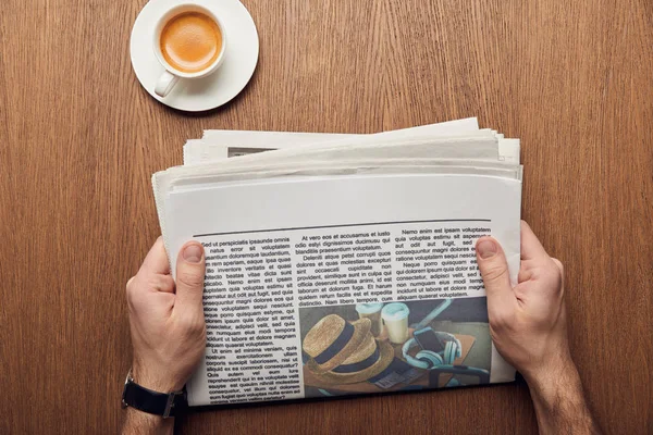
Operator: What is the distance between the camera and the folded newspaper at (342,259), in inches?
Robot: Close to 23.9 inches.
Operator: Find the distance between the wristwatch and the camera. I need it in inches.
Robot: The camera is 23.8 inches from the wristwatch.
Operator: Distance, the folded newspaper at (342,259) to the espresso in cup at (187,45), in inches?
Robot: ~9.3 inches
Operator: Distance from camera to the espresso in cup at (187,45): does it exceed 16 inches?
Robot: yes
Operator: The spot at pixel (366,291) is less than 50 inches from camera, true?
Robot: yes
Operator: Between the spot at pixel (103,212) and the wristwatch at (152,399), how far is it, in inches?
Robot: Straight line: 6.9 inches.
